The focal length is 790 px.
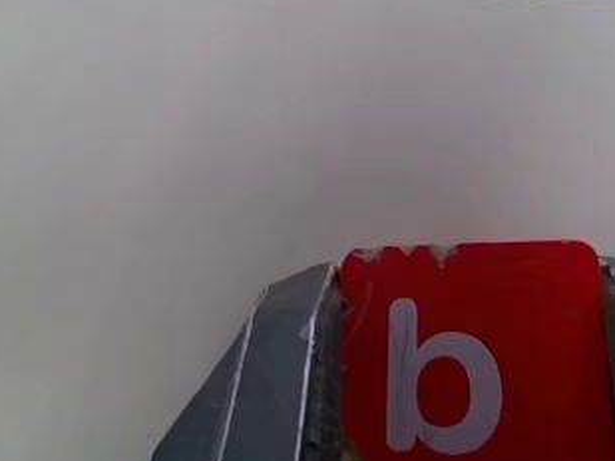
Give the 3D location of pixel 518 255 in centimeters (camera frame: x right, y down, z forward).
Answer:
(2.5, 0.3, 9.3)

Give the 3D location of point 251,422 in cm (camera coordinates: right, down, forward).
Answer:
(-0.5, 1.6, 6.7)

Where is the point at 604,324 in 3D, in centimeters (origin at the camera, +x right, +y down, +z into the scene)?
(3.4, 1.1, 8.8)

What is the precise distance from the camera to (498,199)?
0.374 feet

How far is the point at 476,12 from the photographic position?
0.13m

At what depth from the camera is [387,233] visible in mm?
114

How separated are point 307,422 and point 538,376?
3.3 centimetres

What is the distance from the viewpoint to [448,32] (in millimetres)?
132

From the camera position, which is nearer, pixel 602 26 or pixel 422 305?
pixel 422 305

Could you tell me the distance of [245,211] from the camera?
0.12 m

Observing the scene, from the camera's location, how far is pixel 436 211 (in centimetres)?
11.4

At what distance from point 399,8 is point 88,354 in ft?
0.25

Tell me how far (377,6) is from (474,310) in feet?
0.22

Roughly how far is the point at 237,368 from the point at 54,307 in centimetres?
5.1

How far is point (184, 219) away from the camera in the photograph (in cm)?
12.0

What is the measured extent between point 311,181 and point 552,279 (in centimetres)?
4.3

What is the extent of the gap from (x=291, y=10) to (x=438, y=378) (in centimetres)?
7.8

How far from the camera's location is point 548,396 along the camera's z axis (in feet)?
0.28

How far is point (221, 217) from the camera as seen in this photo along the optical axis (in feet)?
0.39

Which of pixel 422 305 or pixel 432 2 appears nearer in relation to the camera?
pixel 422 305

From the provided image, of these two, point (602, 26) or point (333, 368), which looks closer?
point (333, 368)
